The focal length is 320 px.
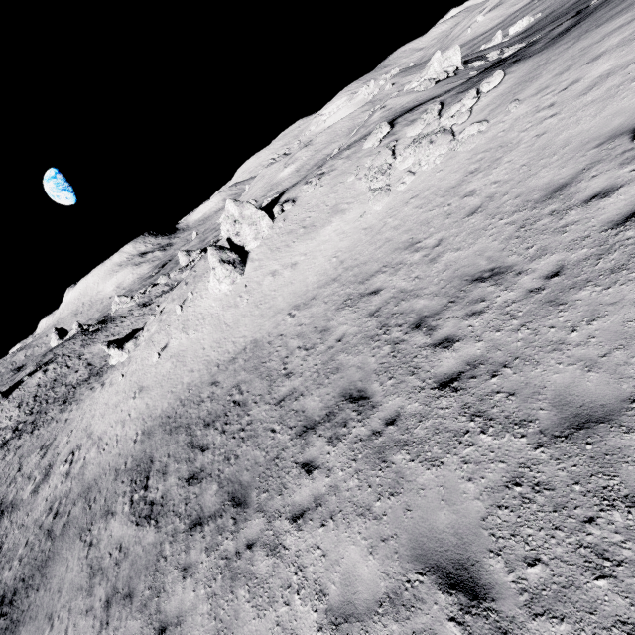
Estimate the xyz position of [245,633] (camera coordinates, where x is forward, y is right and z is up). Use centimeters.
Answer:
(563, -128, -560)

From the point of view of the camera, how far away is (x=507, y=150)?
9.99m

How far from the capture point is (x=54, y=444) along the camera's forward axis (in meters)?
25.7

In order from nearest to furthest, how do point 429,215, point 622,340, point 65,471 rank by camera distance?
1. point 622,340
2. point 429,215
3. point 65,471

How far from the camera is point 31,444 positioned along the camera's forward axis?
96.7ft

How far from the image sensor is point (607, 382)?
164 inches

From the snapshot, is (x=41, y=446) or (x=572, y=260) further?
(x=41, y=446)

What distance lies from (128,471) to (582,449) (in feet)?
53.8

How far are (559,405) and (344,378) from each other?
16.5 ft

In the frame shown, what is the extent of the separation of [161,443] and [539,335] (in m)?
14.8

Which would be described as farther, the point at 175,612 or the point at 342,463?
the point at 175,612

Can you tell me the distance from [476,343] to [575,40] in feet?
41.8

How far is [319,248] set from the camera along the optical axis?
16.6 meters

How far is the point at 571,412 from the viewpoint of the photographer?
4242 mm

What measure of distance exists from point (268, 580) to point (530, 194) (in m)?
10.4

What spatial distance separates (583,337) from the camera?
15.7ft

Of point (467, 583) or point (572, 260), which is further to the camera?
point (572, 260)

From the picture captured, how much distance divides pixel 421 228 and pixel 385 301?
3.20 metres

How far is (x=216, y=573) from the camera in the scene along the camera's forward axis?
7094 millimetres

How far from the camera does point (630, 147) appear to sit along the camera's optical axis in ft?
21.4

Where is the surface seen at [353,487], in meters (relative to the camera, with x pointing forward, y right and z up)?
(6.07, 0.69, -3.26)

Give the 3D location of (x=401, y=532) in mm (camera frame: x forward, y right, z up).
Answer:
(4809, 1270, -3253)

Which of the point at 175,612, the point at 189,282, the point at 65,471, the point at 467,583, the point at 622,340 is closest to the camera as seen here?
the point at 467,583
